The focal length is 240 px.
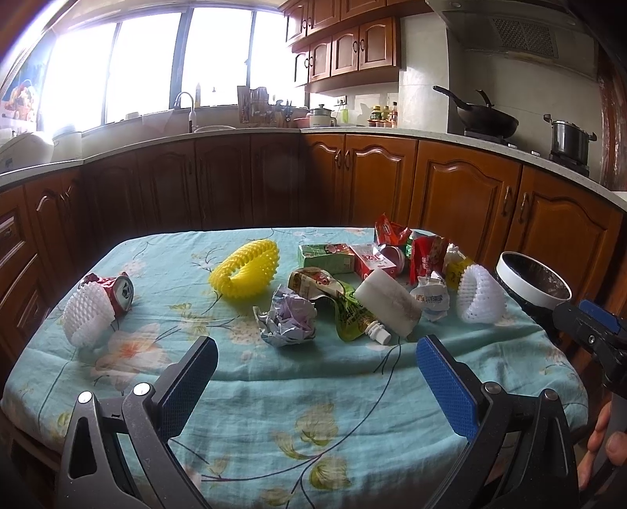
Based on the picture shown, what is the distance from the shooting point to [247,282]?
1.118ft

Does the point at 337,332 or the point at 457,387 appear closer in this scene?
the point at 457,387

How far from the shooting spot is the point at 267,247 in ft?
1.208

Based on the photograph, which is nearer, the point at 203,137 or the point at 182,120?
the point at 203,137

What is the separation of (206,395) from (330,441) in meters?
0.127

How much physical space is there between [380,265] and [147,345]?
361 millimetres

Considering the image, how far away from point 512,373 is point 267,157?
1.525 m

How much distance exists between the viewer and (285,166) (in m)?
1.487

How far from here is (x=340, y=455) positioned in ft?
0.515

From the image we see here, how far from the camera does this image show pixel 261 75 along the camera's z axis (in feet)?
5.331

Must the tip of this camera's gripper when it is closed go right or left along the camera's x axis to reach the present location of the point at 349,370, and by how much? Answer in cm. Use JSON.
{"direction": "right", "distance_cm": 3.7}

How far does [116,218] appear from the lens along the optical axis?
1.011 m

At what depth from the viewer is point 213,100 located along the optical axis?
1440 millimetres

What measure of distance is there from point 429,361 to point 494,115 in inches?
44.03

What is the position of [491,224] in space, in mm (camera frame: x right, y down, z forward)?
(629, -133, 708)

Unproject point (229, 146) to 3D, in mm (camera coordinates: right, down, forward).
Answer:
(-493, -667, 1242)

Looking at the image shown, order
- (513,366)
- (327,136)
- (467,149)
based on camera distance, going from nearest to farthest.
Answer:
(513,366) < (467,149) < (327,136)

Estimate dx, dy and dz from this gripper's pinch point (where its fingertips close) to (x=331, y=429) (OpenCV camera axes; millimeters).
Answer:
(15, 113, 51)

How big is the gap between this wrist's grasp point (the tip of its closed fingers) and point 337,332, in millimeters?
158

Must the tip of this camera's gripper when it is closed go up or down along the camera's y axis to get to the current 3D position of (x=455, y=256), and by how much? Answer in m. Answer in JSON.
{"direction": "up", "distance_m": 0.045}

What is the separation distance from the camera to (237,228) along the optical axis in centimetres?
148.5

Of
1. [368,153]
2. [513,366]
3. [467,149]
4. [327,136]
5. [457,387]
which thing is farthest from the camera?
[327,136]

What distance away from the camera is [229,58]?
1.408 meters

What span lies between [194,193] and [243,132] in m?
0.456

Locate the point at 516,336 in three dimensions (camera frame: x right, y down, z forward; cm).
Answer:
(29.5, 10.9, 25.8)

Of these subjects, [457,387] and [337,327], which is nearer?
[457,387]

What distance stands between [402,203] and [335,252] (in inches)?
28.72
